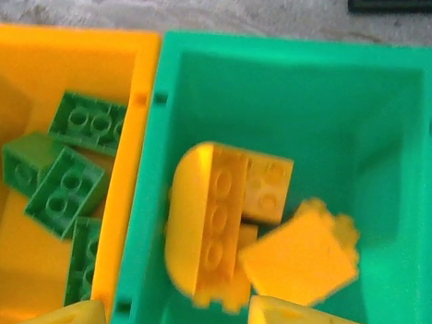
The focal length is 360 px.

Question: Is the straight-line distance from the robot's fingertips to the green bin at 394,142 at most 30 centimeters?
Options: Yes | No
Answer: Yes

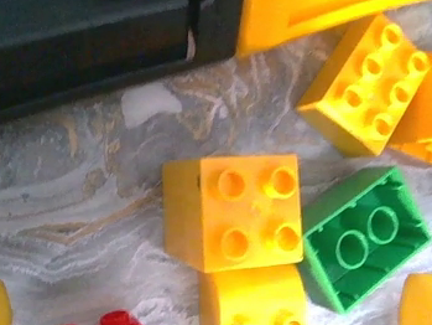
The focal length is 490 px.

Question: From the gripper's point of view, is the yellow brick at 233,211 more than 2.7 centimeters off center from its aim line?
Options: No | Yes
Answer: No

